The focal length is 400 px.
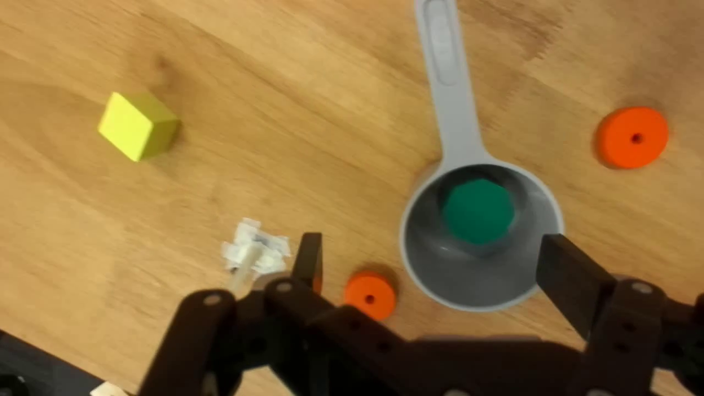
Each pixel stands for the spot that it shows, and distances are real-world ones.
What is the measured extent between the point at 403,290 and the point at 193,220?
16.1 centimetres

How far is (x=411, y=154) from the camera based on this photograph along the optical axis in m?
0.265

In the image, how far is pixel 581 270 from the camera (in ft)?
0.426

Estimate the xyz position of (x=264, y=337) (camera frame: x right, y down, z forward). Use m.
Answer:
(-0.025, 0.039, 0.114)

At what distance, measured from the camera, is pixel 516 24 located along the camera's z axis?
0.238m

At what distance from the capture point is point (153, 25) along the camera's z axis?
0.843ft

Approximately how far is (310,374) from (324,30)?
21.0 centimetres

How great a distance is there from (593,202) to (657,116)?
61 mm

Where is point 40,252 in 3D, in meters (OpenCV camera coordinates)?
(-0.242, 0.040, 0.312)

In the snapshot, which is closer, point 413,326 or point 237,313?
point 237,313

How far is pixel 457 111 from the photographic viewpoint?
198 mm

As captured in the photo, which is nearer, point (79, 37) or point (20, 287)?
point (79, 37)

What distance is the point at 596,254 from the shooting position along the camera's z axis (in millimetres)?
273

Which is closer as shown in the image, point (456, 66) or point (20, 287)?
point (456, 66)

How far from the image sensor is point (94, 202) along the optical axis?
0.296 m

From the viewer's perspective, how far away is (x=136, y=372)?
1.100ft

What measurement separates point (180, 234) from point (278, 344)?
21.0 centimetres
